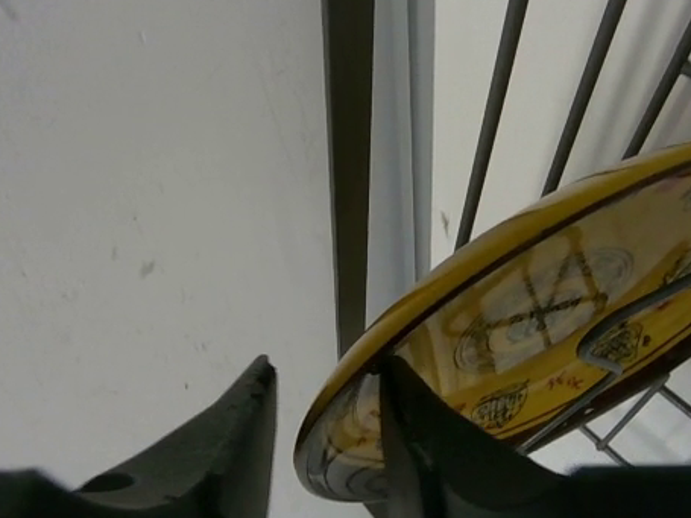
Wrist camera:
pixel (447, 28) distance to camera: 237 mm
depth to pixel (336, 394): 124 mm
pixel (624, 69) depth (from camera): 185 mm
